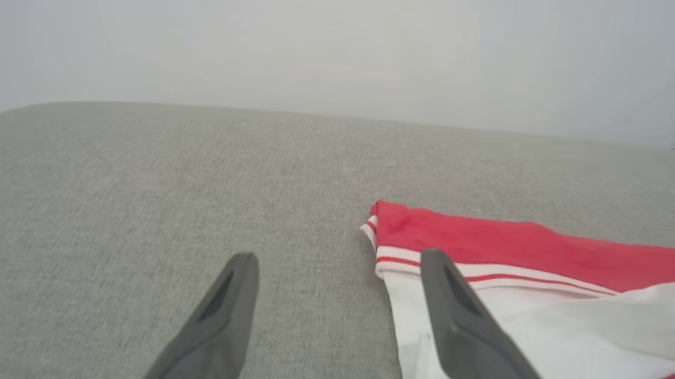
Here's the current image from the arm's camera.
Does the spot at pixel <234, 13> sit beyond the 0.4m mark from the camera?
Options: No | Yes
Yes
Does the spot at pixel <659, 2> sit beyond the 0.23m mark from the camera?
Options: Yes | No
Yes
Does the spot at pixel <390, 95> sit beyond the 1.4m mark from the camera?
Options: No | Yes
No
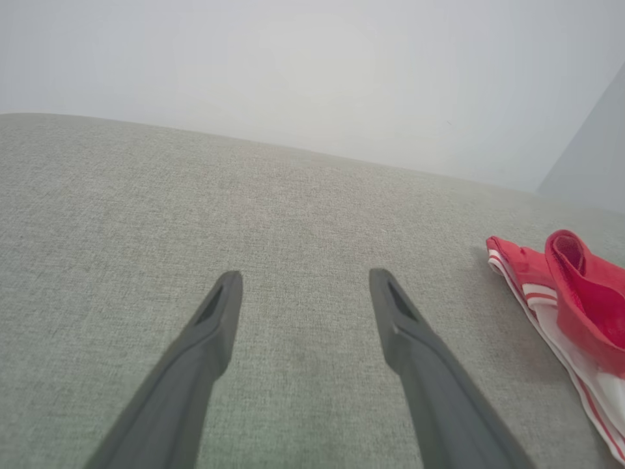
Does the garment at <598, 312> sit beyond the 0.3m mark from the camera?
Options: No | Yes
No
Does the spot at pixel <342, 30> sit beyond the 0.21m mark from the camera?
Options: No | Yes
Yes
Does the spot at pixel <614, 373> sit beyond the 0.07m mark from the camera?
Options: Yes | No
Yes
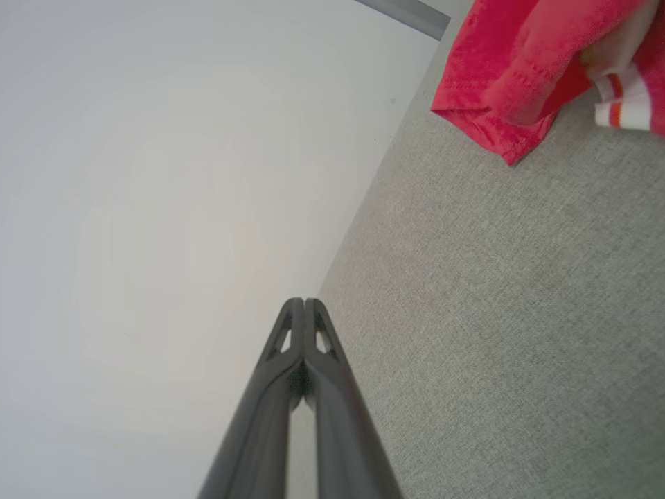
Does the spot at pixel <470, 287> sit beyond the 0.5m mark from the camera?
Options: No | Yes
No
Does the jersey T-shirt at <517, 62> sit beyond the 0.2m mark from the camera?
Options: No | Yes
No
Does the spot at pixel <43, 249> sit beyond the 0.2m mark from the camera?
Options: Yes | No
Yes
